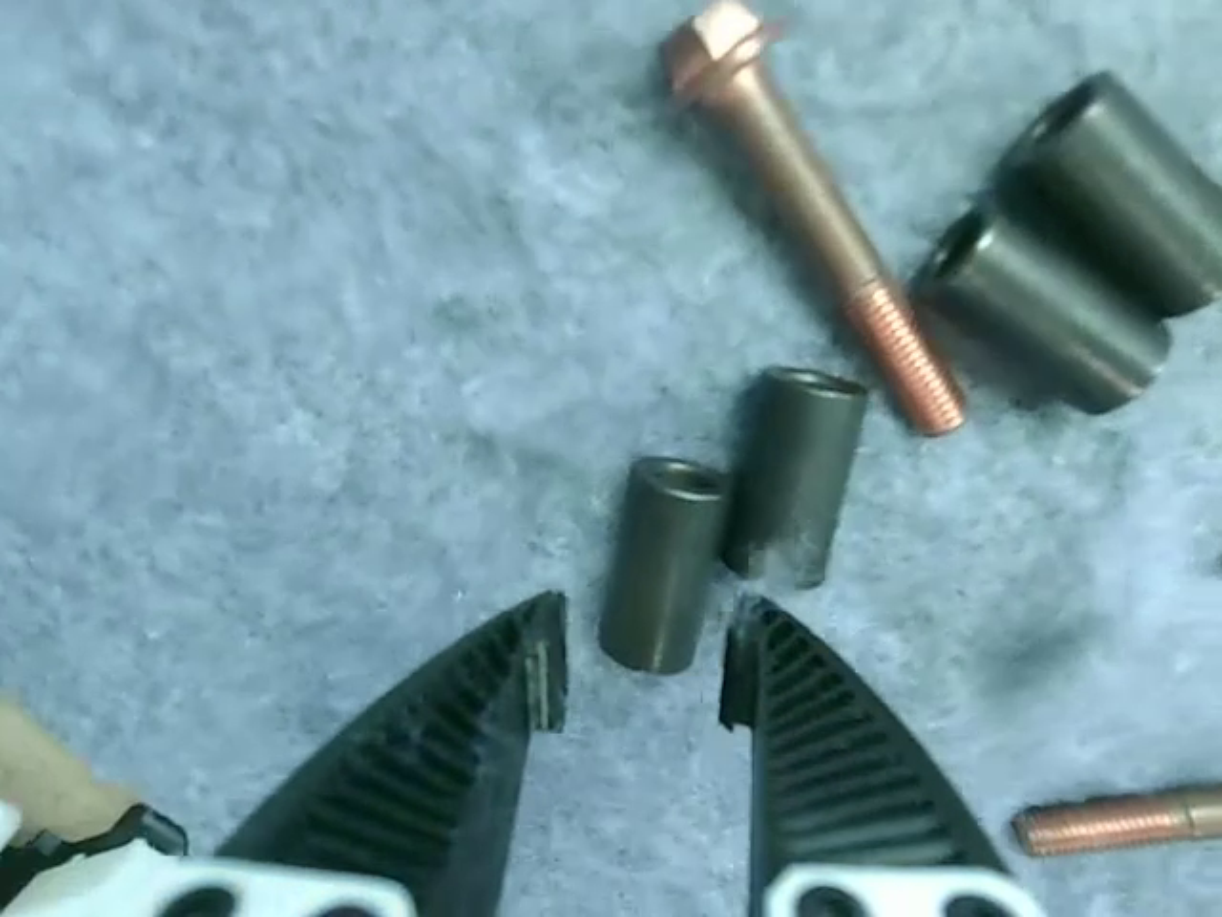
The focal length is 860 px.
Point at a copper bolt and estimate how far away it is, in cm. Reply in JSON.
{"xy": [810, 237], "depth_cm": 13.2}
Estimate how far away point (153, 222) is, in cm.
14.3
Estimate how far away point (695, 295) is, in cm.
14.2
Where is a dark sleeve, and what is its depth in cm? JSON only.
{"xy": [661, 564], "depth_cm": 14.1}
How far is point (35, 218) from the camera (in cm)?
14.3
